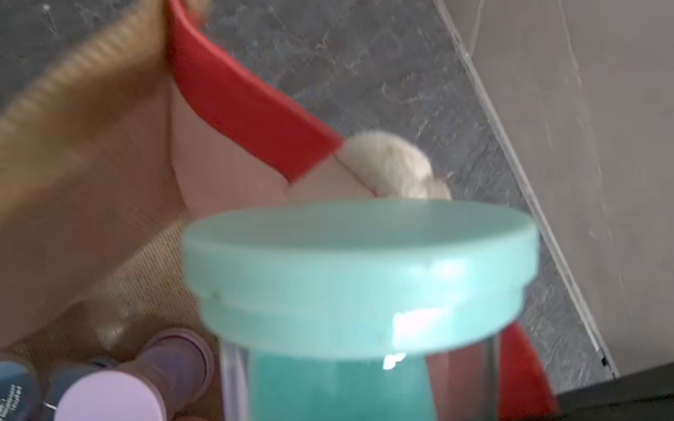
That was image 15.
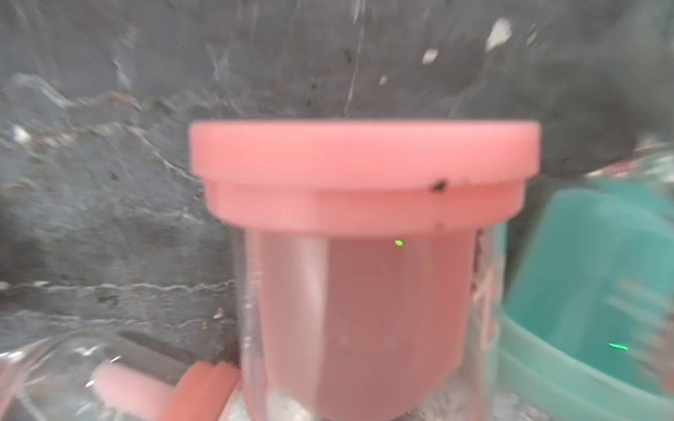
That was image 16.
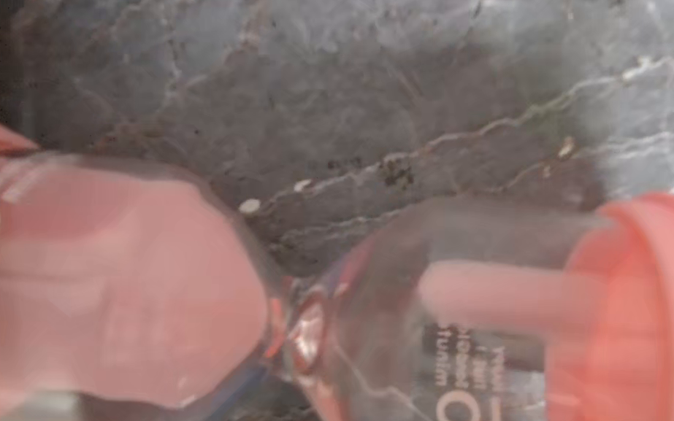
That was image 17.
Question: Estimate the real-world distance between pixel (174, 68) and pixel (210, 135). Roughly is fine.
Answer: 1cm.

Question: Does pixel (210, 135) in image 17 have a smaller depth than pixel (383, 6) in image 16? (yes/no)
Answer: Yes.

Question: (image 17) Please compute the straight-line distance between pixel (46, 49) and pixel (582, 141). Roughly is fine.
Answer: 9cm.

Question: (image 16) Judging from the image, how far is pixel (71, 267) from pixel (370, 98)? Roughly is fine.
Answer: 8cm.

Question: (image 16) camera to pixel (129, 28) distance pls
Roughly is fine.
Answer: 11cm.

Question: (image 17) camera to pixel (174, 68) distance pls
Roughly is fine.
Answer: 8cm.

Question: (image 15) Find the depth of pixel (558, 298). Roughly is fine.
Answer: 51cm.

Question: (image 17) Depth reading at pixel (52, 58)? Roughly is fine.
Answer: 8cm.

